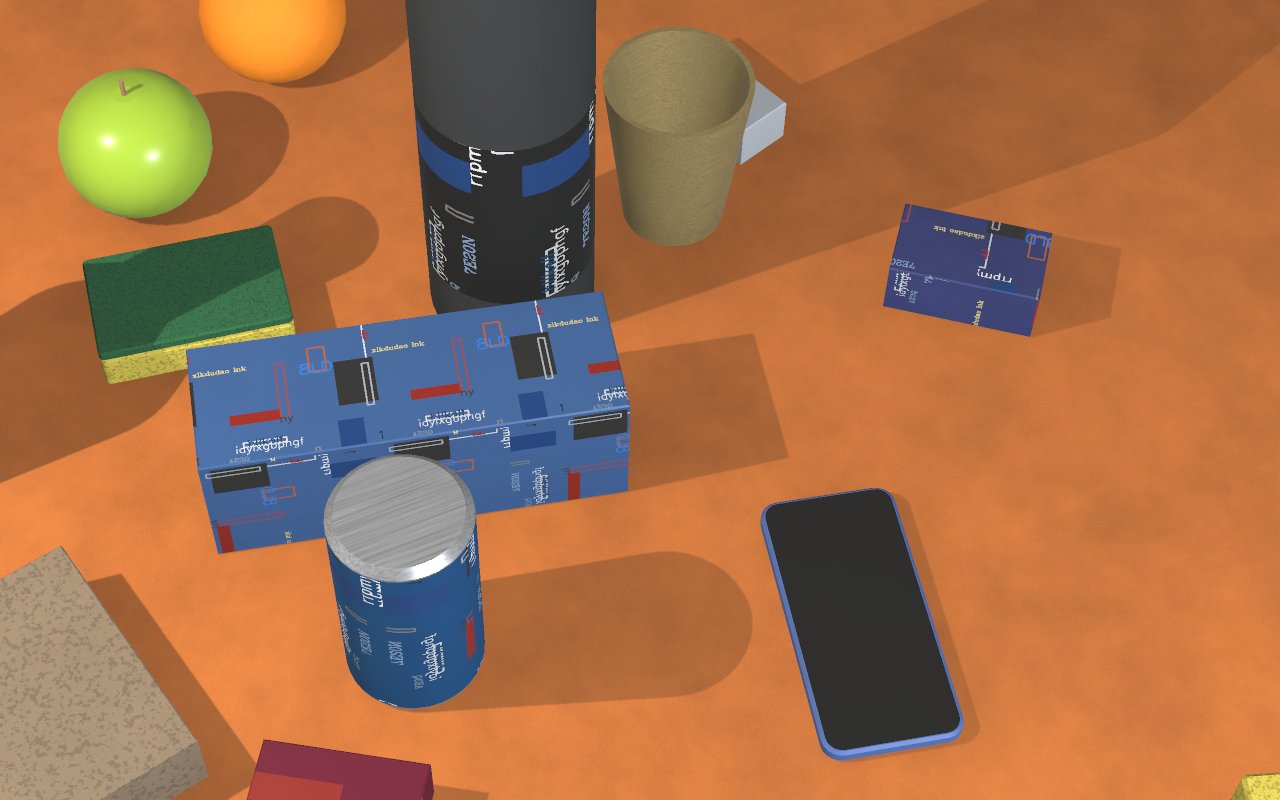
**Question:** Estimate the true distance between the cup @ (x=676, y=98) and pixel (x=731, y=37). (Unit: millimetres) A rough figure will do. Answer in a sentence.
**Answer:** A string stretched from the cup @ (x=676, y=98) to pixel (x=731, y=37) would measure 121 mm.

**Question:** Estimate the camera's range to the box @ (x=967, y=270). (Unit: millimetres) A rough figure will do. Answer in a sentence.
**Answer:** The distance between the camera and the box @ (x=967, y=270) comes out to 1169 mm.

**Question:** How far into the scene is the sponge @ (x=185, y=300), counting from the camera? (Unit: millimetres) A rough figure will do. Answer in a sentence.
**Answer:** Measured from the camera, the sponge @ (x=185, y=300) is 1153 mm away.

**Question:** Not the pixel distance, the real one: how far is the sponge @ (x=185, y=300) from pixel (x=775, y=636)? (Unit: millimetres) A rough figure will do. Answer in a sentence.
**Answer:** The vector from the sponge @ (x=185, y=300) to pixel (x=775, y=636) has a length of 352 mm.

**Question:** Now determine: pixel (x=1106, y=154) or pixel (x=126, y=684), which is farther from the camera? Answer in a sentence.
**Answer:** In terms of distance to the camera, between pixel (x=1106, y=154) and pixel (x=126, y=684) the larger belongs to pixel (x=1106, y=154).

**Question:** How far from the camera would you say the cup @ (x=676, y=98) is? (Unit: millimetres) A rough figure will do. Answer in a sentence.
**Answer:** The cup @ (x=676, y=98) lies at roughly 1208 mm from the camera.

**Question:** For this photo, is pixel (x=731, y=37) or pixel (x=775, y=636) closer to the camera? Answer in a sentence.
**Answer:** Weighing pixel (x=731, y=37) against pixel (x=775, y=636) for camera distance, the nearer is pixel (x=775, y=636).

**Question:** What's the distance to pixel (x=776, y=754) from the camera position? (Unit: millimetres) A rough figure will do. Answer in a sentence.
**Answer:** From the viewpoint of this photo, pixel (x=776, y=754) is 1037 mm away.

